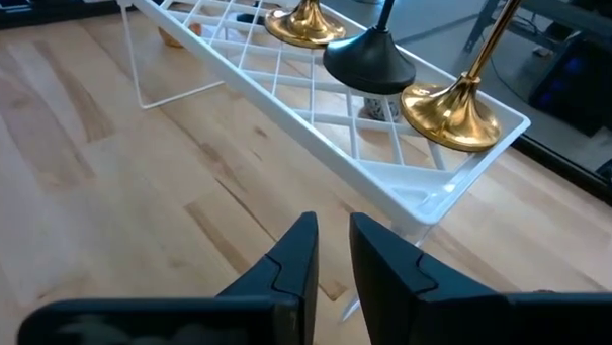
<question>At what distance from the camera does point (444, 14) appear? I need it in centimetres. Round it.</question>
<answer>around 341 cm</answer>
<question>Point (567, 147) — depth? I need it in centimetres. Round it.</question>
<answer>around 211 cm</answer>
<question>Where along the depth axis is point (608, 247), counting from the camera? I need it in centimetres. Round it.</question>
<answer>around 36 cm</answer>
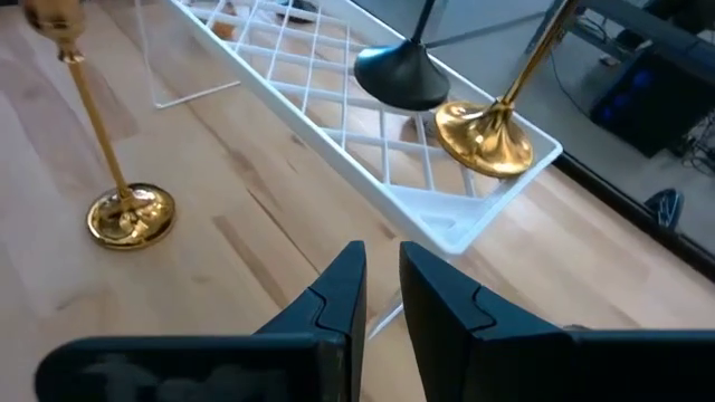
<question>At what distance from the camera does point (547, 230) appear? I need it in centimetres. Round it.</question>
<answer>around 41 cm</answer>
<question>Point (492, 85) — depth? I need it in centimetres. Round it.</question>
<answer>around 246 cm</answer>
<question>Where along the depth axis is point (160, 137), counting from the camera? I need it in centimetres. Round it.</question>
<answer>around 37 cm</answer>
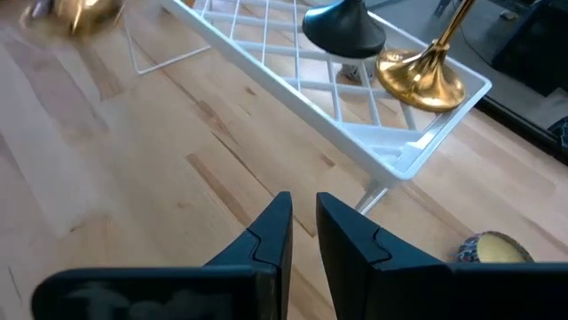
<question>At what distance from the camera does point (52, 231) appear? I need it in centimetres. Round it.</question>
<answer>around 25 cm</answer>
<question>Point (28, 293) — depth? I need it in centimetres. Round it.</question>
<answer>around 22 cm</answer>
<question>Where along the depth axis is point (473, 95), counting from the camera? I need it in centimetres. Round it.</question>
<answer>around 19 cm</answer>
